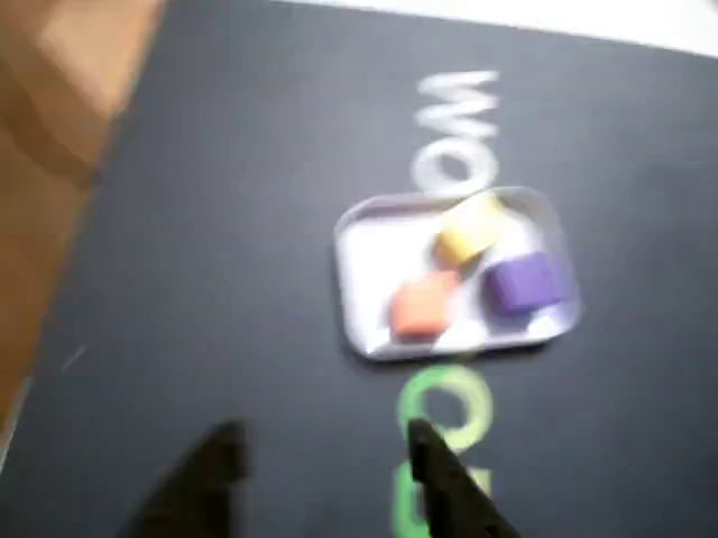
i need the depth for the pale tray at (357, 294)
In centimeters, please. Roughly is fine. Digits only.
21

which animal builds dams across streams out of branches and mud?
Beavers build dams from branches and mud.

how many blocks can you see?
three

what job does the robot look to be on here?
probably picking or placing blocks

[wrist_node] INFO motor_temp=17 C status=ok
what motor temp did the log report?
The log reported a motor temp of 17 C.

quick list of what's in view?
tray, coloured blocks, letter shapes, dark table, gripper fingers

